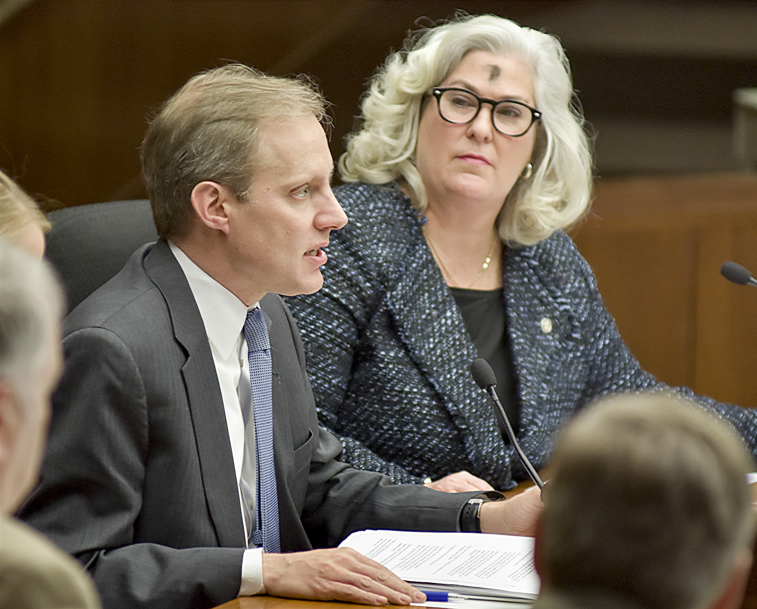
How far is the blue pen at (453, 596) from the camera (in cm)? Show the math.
Edge pixels: (424, 594), (517, 599)
True size across the view ≈ 9.7 cm
Size in pixels = √((517 − 424)² + (599 − 594)²) = 93 px
Focal length ≈ 4930 px
Distance from the camera = focal length × true size / size in pixels = 4930 × 9.7 / 93 = 514.2 cm
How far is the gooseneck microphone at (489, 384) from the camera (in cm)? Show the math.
Edge pixels: (475, 359), (539, 488)
True size across the view ≈ 15.8 cm
Size in pixels = √((539 − 475)² + (488 − 359)²) = 144 px
Distance from the camera = focal length × true size / size in pixels = 4930 × 15.8 / 144 = 540.9 cm
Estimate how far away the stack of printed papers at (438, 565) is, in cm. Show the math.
Edge pixels: (340, 546), (535, 568)
True size across the view ≈ 20.8 cm
Size in pixels = √((535 − 340)² + (568 − 546)²) = 196 px
Distance from the camera = focal length × true size / size in pixels = 4930 × 20.8 / 196 = 523.2 cm
